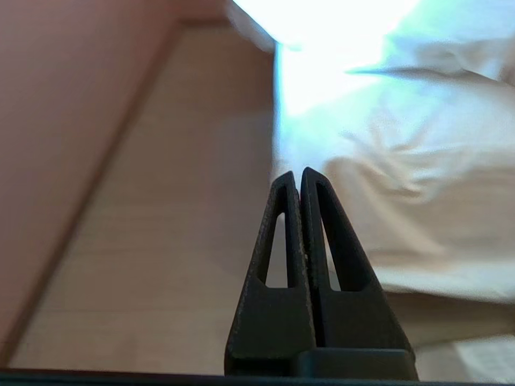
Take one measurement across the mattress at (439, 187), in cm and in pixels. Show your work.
Actual span ≈ 33.4 cm
Endpoints: (425, 292), (455, 76)
Span in pixels = √((455 − 425)² + (292 − 76)²) = 218 px
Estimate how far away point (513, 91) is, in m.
0.485
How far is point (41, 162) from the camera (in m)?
0.977
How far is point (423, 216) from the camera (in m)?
0.509
